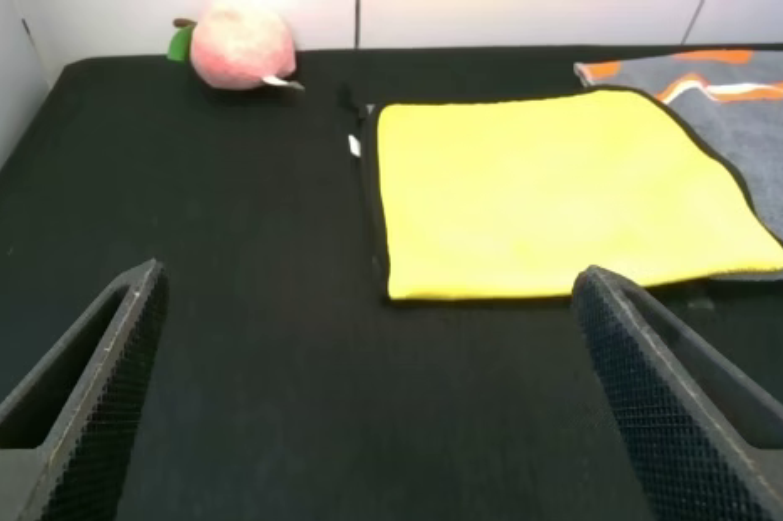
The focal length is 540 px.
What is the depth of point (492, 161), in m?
0.494
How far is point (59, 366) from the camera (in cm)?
9.1
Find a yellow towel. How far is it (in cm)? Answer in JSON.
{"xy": [539, 190], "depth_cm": 46.3}
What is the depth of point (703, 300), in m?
0.390
